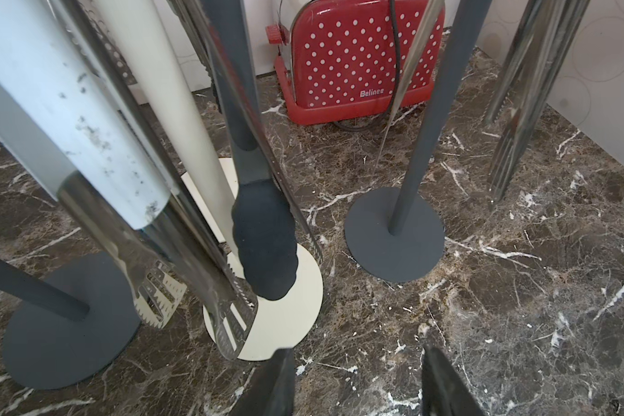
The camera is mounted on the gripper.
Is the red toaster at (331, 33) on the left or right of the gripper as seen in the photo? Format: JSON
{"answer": "left"}
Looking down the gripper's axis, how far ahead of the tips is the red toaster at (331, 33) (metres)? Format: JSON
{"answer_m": 0.402}
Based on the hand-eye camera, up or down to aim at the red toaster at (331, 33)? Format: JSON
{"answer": "up"}
